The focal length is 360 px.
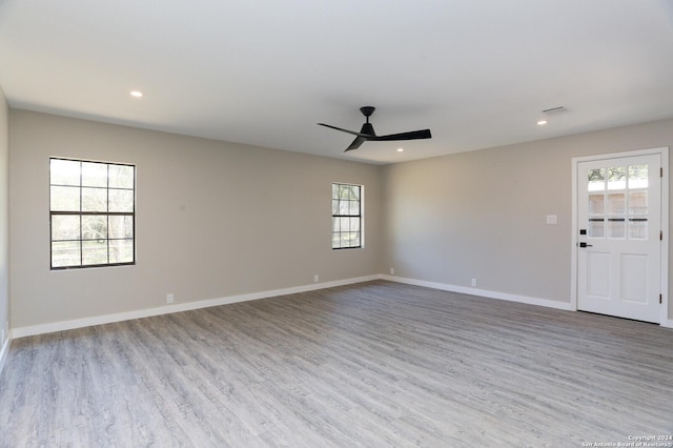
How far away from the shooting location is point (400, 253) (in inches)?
295

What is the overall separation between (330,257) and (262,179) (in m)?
2.02

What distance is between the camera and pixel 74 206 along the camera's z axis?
14.4ft

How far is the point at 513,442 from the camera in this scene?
6.89 ft

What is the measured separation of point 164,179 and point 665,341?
20.8ft

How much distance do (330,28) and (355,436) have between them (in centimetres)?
256

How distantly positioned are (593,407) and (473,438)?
1.01 m

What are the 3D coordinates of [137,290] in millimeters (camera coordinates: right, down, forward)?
(-2647, 887, 4777)

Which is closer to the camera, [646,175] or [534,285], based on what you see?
[646,175]

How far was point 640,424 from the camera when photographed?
2.28 metres

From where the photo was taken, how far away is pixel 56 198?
4.27 metres

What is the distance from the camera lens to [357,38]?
246 centimetres

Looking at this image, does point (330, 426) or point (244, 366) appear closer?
point (330, 426)

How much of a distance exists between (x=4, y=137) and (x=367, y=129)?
12.0 feet

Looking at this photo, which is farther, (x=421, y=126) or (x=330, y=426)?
(x=421, y=126)

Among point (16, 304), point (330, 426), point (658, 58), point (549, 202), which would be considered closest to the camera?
point (330, 426)

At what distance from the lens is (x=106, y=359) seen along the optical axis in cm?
336

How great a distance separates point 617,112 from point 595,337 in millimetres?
2559

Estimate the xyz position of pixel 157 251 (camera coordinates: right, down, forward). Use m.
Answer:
(-2.46, 0.38, 4.94)

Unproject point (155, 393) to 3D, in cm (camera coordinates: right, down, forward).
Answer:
(-136, 127, 269)

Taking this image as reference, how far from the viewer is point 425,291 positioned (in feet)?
21.2

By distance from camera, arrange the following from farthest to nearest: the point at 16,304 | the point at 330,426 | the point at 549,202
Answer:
the point at 549,202
the point at 16,304
the point at 330,426

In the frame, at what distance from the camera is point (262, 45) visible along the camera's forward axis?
2.57 metres
